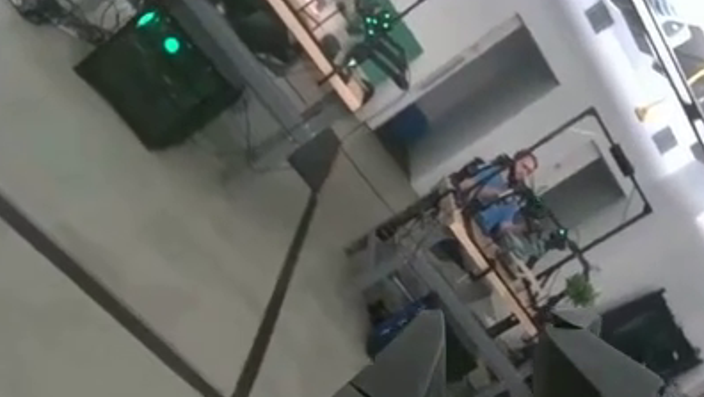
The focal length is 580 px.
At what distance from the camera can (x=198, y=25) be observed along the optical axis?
269.9 centimetres

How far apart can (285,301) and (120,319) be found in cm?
105.0

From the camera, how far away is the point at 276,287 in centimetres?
296.1

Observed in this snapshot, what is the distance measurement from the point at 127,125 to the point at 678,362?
3946mm

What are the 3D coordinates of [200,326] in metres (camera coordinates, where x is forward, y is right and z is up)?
(2.271, -0.570, -0.490)

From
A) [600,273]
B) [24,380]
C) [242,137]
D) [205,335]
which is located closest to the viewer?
[24,380]

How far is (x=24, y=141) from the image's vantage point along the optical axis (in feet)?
7.03

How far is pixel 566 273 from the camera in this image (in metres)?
3.56

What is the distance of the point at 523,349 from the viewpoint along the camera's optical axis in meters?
3.71

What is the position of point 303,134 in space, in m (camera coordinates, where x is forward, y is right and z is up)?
(3.026, -0.237, 0.321)

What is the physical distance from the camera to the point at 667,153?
384.4cm

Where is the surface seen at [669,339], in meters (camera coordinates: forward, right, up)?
(3.913, 2.325, -1.028)

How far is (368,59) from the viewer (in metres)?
3.08

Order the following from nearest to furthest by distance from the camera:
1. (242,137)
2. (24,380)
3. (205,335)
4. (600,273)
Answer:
(24,380), (205,335), (242,137), (600,273)

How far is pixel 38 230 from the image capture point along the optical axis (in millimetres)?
1931

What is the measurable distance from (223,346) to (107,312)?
507mm

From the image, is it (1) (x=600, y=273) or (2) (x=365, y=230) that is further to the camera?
(2) (x=365, y=230)

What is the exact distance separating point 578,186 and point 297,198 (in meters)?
1.89

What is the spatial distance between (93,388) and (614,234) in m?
3.37

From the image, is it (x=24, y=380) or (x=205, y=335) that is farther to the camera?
(x=205, y=335)

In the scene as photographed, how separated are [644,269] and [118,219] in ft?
11.31

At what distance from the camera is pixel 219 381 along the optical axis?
217.4 centimetres

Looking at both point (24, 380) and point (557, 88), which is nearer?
point (24, 380)
